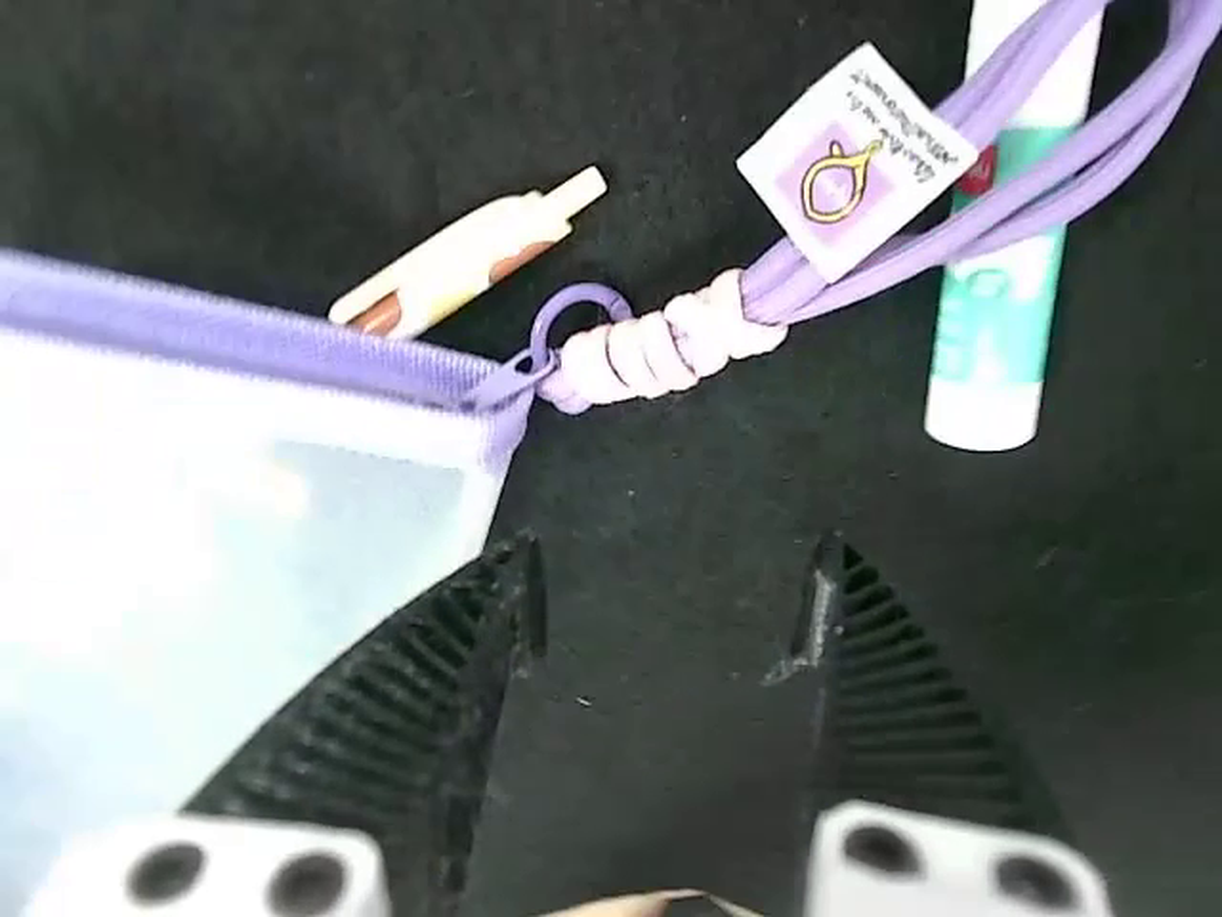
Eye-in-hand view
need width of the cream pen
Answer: 1.4 centimeters
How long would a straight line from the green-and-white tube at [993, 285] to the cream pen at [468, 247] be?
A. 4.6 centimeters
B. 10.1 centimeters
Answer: B
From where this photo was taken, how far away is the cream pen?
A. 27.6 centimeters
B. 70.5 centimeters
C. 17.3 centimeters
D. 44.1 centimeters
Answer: C
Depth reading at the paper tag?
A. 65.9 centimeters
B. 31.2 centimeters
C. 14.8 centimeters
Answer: C
